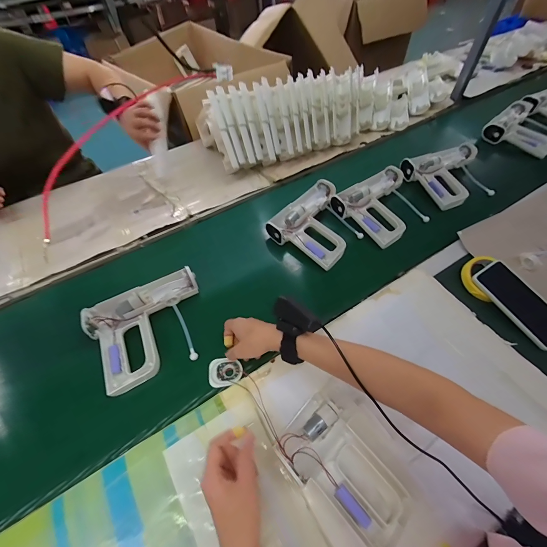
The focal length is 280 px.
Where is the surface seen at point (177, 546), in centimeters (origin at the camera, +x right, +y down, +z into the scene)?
(-12.5, 35.5, 37.0)

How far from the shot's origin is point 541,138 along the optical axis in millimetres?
848

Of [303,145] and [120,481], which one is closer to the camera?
[120,481]

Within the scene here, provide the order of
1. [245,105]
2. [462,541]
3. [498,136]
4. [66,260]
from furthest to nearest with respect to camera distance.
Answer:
1. [498,136]
2. [245,105]
3. [66,260]
4. [462,541]

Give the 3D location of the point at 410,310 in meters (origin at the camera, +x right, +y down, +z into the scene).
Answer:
(0.265, 0.071, 0.549)

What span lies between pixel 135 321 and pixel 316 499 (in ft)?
1.38

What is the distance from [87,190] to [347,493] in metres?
0.92

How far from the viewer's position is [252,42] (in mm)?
1427

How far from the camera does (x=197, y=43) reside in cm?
142.7

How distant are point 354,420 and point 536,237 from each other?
1.858 feet

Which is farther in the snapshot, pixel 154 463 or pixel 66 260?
pixel 66 260

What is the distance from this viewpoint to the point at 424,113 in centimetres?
106.2

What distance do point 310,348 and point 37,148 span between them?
971 millimetres

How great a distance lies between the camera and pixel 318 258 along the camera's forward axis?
62.7 cm

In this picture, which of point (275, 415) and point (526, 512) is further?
point (275, 415)

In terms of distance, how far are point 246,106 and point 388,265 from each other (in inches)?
23.28

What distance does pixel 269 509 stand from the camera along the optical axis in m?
0.38

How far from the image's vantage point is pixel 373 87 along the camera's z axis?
1012mm

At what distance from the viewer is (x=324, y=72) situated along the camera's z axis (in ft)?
2.88

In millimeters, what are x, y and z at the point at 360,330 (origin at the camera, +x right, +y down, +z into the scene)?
(168, 110, 551)

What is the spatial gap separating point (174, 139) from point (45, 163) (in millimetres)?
439

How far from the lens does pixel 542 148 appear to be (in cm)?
87.2

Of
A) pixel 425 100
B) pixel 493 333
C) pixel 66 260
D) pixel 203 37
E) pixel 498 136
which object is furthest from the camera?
pixel 203 37
